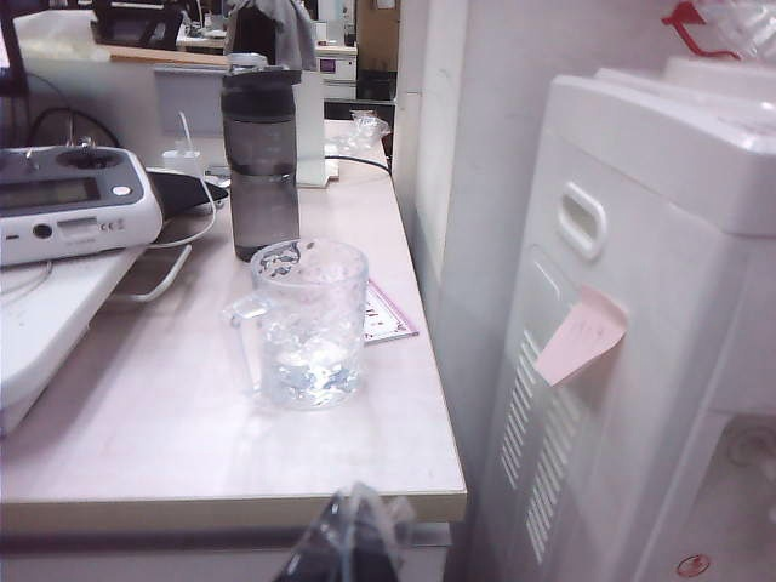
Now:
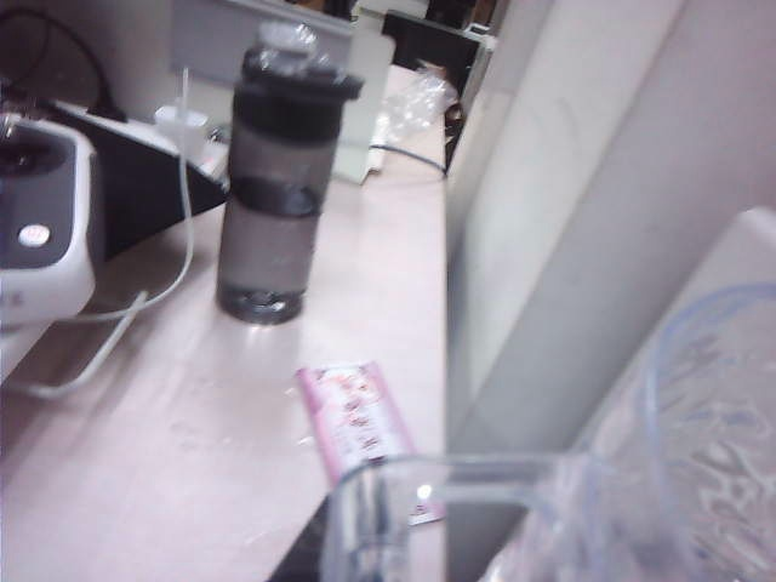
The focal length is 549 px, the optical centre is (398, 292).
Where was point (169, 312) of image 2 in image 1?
[207, 266]
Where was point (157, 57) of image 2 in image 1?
[152, 126]
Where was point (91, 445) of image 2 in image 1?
[179, 327]
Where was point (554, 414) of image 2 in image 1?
[495, 275]
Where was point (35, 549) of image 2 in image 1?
[162, 369]
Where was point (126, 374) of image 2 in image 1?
[189, 296]
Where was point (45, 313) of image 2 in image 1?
[138, 234]
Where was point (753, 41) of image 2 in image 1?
out of view
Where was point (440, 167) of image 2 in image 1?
[384, 167]
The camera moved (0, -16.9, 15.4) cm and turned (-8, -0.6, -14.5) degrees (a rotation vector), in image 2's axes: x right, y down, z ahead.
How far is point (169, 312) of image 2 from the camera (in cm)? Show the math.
Match in image 1: (207, 266)
Lens distortion: small
Corrected for the turn = (207, 266) rotated by (8, 0.6, 14.5) degrees = (232, 142)
Disparity in y = 142 - 312 = -170 px
Pixels from centre = 142 - 292 = -150 px
Depth = (focal length × move down - pixels from centre × move ahead) / disparity = (549 × (-16.9) - (-150) × 15.4) / (-170) = (-9278.1 - (-2310)) / (-170) = -6968.1 / (-170) = 41.0 cm
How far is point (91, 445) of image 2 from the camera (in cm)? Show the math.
Match in image 1: (179, 327)
Lens distortion: small
Corrected for the turn = (179, 327) rotated by (8, 0.6, 14.5) degrees = (192, 196)
Disparity in y = 196 - 445 = -249 px
Pixels from centre = 196 - 292 = -96 px
Depth = (focal length × move down - pixels from centre × move ahead) / disparity = (549 × (-16.9) - (-96) × 15.4) / (-249) = (-9278.1 - (-1478.4)) / (-249) = -7799.7 / (-249) = 31.3 cm
